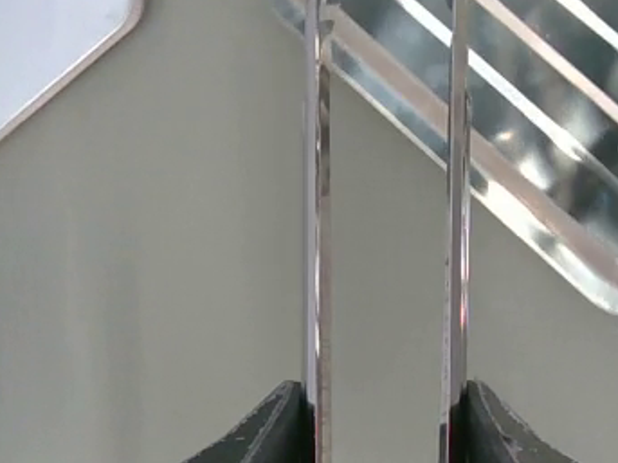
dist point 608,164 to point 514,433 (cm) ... 22.2
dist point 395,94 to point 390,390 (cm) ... 14.2
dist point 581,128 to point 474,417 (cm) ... 21.4
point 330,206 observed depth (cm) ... 34.7
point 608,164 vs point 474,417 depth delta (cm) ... 17.5
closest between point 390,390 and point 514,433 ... point 514,433
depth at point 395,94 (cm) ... 32.6
